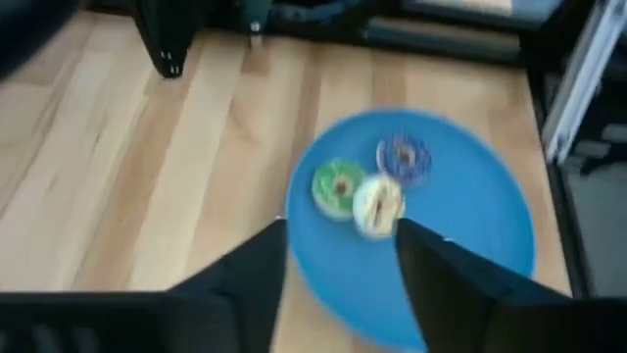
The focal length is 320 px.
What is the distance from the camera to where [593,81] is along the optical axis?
0.28 metres

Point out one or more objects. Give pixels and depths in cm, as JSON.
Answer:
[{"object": "plate", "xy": [470, 218], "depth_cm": 27.0}, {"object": "green donut", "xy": [336, 188], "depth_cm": 25.5}, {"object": "purple donut", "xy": [404, 156], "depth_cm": 27.0}, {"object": "cream donut", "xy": [377, 205], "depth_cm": 24.5}]

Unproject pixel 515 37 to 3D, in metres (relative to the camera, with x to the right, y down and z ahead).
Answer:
(0.224, -0.158, 0.351)

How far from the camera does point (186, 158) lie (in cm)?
28.5

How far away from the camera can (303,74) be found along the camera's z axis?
13.10 inches

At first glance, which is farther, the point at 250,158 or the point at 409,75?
the point at 409,75

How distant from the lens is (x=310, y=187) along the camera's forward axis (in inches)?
10.29

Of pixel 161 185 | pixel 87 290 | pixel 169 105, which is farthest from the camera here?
pixel 169 105

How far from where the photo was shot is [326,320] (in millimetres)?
238

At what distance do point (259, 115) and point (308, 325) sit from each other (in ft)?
0.63

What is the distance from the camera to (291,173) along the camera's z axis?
28.5 cm

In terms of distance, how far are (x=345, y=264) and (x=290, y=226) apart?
0.05 m

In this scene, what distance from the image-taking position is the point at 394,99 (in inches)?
12.85

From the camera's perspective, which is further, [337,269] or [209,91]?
[209,91]

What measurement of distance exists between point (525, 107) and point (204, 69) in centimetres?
33.9

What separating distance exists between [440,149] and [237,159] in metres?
0.18

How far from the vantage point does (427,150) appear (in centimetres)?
27.2

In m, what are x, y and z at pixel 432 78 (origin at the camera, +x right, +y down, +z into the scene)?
(0.126, -0.108, 0.341)
